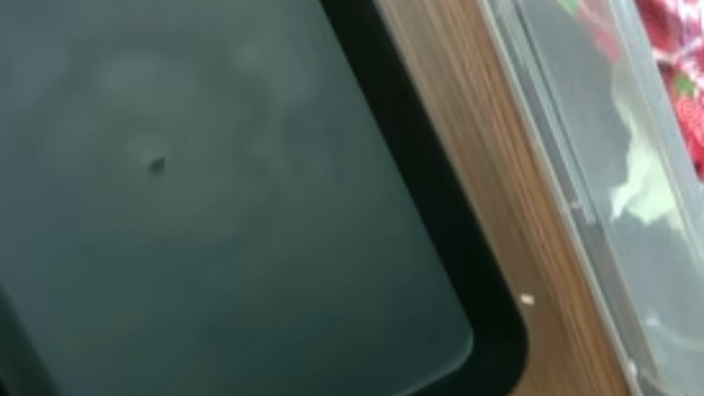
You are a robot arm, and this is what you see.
Operator: What's the depth of the point at <492, 320> in this frame?
Robot: approx. 13.3 inches
Operator: What's the depth of the point at <283, 155> in this frame?
Robot: approx. 13.1 inches
Operator: What's the depth of the point at <325, 147> in this frame?
Robot: approx. 13.2 inches
Operator: What's the depth of the point at <443, 363> in this frame?
Robot: approx. 13.2 inches
Operator: What's the depth of the point at <553, 27> in this frame?
Robot: approx. 13.2 inches
Operator: What's the depth of the point at <286, 96> in this frame?
Robot: approx. 13.1 inches
Operator: The point at <466, 114>: more than 30 inches from the lens or not? True or false?
Robot: false
